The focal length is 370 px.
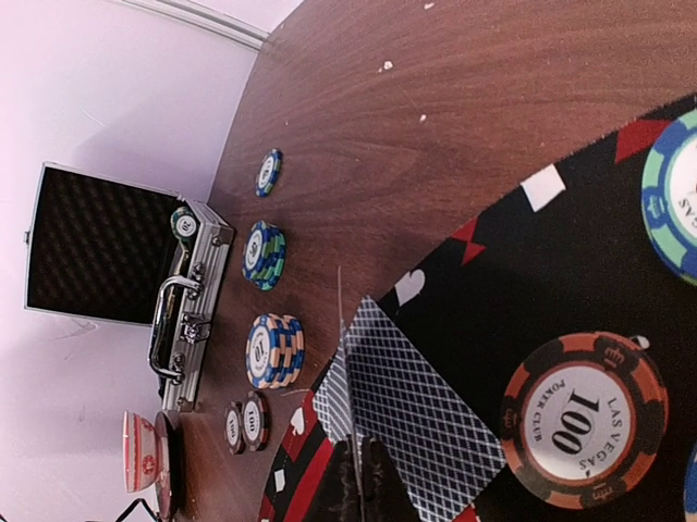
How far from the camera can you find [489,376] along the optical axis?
0.095 m

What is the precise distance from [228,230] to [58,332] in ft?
1.258

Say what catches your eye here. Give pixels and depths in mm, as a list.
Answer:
- open metal case (186,314): 317 mm

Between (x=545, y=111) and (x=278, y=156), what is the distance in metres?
0.212

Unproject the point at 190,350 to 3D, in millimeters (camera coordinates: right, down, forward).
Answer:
(-159, 90, 328)

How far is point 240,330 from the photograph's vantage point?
10.53 inches

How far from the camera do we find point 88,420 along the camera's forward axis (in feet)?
1.517

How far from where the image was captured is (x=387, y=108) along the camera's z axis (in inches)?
6.72

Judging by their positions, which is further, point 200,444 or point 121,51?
point 121,51

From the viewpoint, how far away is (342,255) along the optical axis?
175 millimetres

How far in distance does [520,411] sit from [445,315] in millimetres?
43

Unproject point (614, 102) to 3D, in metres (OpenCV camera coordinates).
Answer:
(0.073, -0.044, 0.079)

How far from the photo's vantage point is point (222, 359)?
0.291 meters

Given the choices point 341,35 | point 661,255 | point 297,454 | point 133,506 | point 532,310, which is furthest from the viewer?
point 133,506

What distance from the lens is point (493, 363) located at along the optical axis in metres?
0.095

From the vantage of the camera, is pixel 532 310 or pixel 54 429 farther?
pixel 54 429

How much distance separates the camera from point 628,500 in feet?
0.179

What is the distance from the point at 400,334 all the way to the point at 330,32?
253mm
